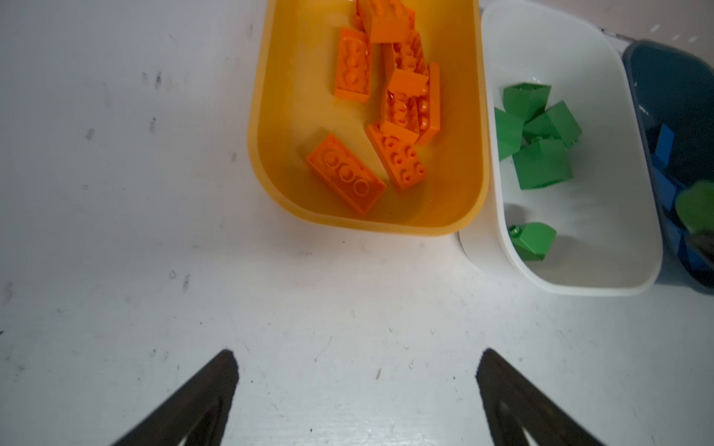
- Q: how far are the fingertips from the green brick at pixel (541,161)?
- From the fingertips, the distance to the green brick at pixel (541,161) comes to 0.251 m.
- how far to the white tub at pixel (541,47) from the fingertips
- The separation between the fingertips and the white tub at pixel (541,47) measures 0.341 m.
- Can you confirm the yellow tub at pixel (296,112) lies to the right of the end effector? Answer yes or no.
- No.
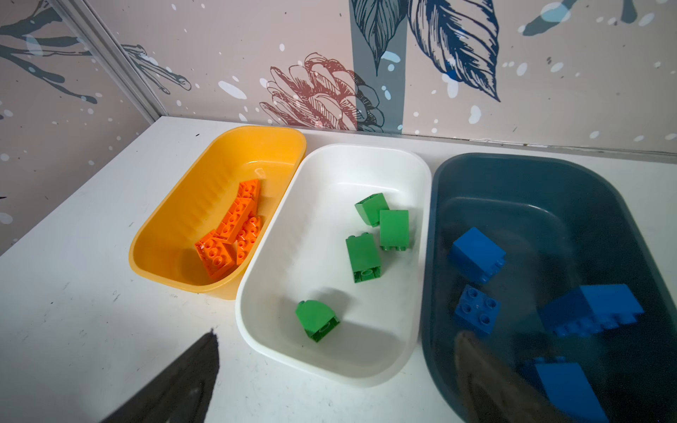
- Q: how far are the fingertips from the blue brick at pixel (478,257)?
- From the fingertips, the distance to the blue brick at pixel (478,257) comes to 0.202 m.
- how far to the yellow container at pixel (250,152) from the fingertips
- The separation between the fingertips and the yellow container at pixel (250,152) measures 0.376 m.
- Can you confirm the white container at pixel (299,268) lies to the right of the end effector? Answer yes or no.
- No.
